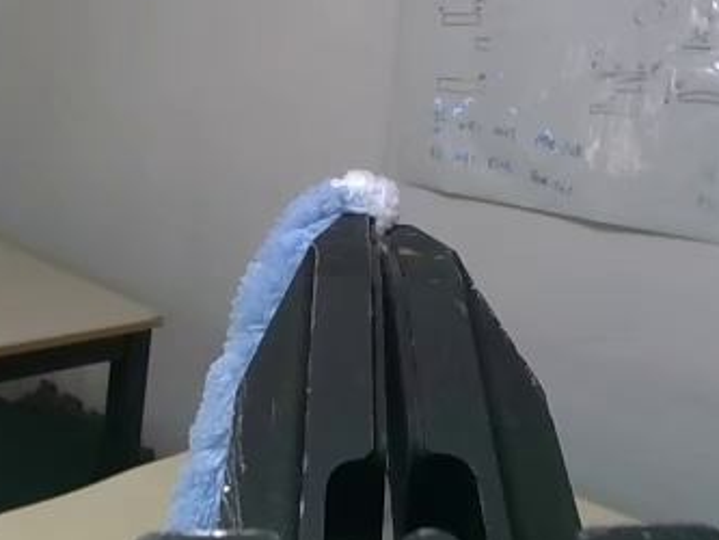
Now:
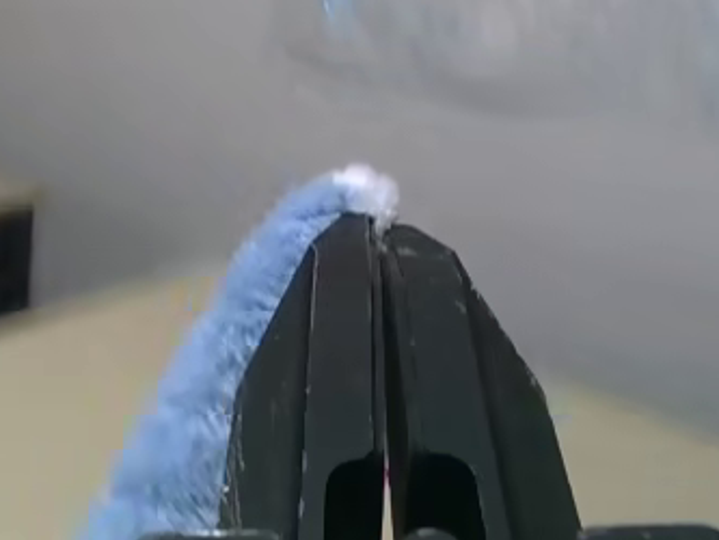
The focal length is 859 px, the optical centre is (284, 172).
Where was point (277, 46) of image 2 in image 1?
[392, 167]
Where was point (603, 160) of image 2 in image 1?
out of view
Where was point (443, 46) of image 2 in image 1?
[566, 169]
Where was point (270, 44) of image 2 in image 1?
[385, 165]
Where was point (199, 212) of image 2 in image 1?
hidden
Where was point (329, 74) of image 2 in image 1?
[446, 196]
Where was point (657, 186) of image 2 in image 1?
out of view
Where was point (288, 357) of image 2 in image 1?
on the gripper
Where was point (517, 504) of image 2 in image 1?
on the gripper
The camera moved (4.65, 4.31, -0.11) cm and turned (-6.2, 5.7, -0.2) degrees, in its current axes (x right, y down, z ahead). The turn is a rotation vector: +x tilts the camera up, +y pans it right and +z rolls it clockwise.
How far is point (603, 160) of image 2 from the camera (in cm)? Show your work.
Same point in image 1: out of view, so can't triangulate
Depth by eye ≈ 107.5 cm
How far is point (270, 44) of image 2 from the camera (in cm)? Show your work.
Same point in image 1: (385, 165)
Lens distortion: small
Without the rotation = (385, 165) rotated by (6.2, -5.7, 0.2) degrees = (300, 72)
Shift in x = 300 − 270 = 30 px
Pixels from centre = 300 − 284 = 16 px
Depth = (focal length × move right − pixels from centre × move ahead) ÷ shift = (859 × 4.65 − 16 × (-0.11)) ÷ 30 = (3994.35 − (-1.76)) ÷ 30 = 3996.11 ÷ 30 = 133.2 cm
